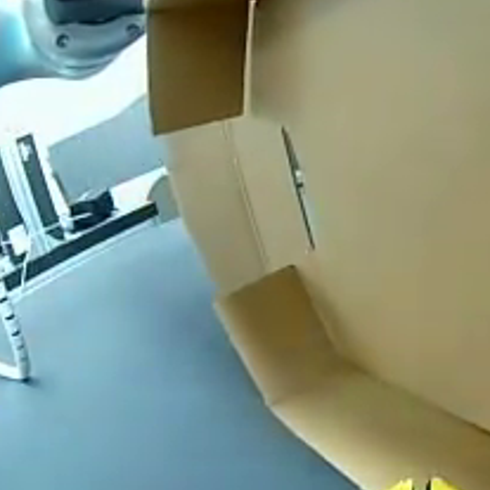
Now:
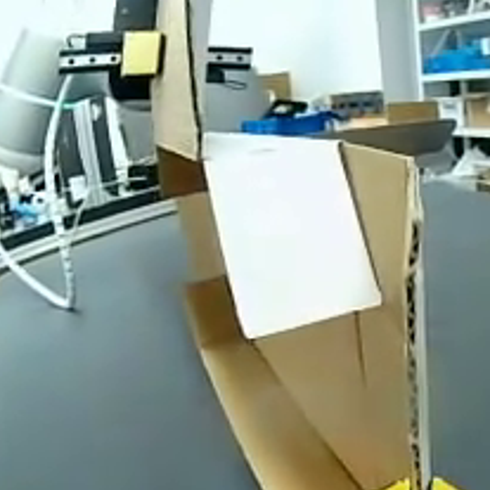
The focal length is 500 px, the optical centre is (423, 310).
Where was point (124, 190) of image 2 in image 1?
[69, 233]
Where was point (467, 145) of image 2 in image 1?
hidden
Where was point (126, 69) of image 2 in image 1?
out of view
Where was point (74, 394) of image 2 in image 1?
out of view
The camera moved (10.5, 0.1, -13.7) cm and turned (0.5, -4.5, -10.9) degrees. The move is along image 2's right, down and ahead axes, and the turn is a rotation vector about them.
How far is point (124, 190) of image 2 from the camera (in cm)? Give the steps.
Match in image 1: (69, 233)
Lens distortion: too large to triangulate
Depth by eye ≈ 127.5 cm
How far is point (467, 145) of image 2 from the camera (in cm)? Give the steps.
Match in image 1: hidden, so can't triangulate
Depth by eye ≈ 380.8 cm
